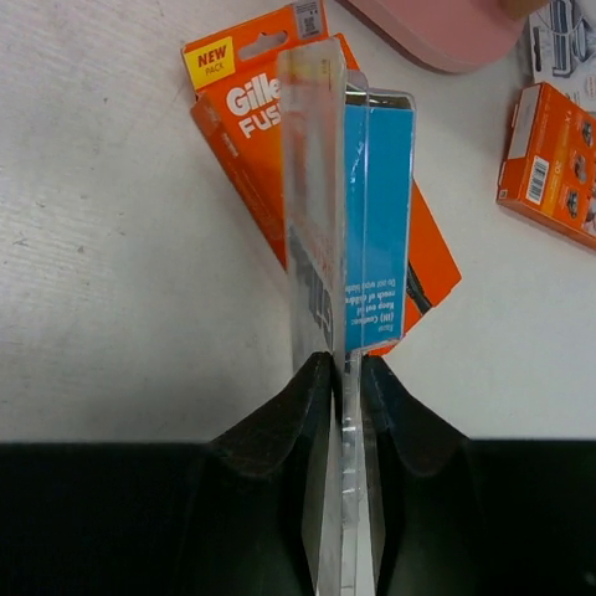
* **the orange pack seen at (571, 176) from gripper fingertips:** 34.0 cm
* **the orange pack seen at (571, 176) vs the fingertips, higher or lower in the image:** higher
